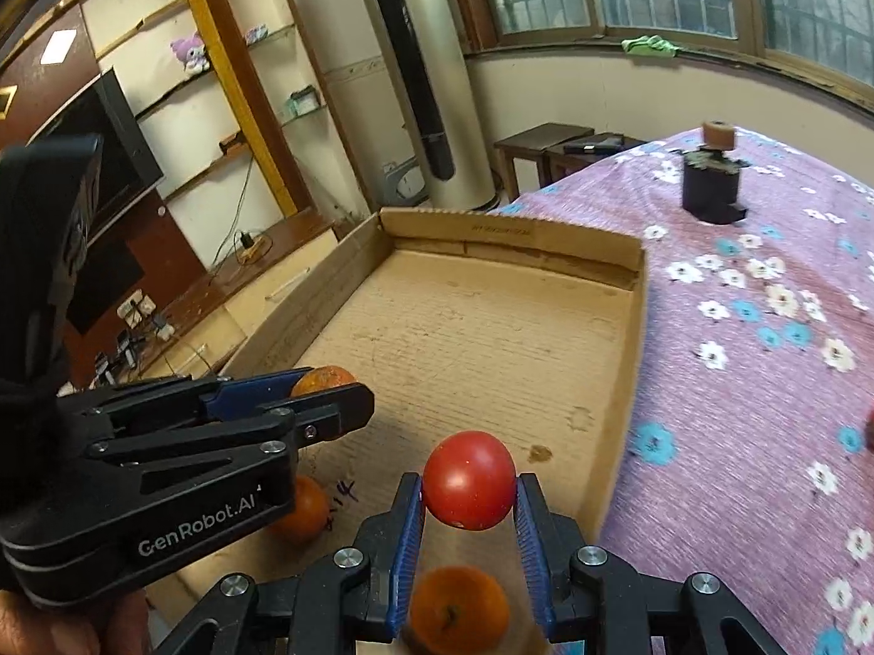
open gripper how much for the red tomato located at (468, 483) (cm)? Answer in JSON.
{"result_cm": 2.8}
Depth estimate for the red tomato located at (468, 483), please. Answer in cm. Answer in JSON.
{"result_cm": 10.8}
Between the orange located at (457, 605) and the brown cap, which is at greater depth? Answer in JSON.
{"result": "brown cap"}
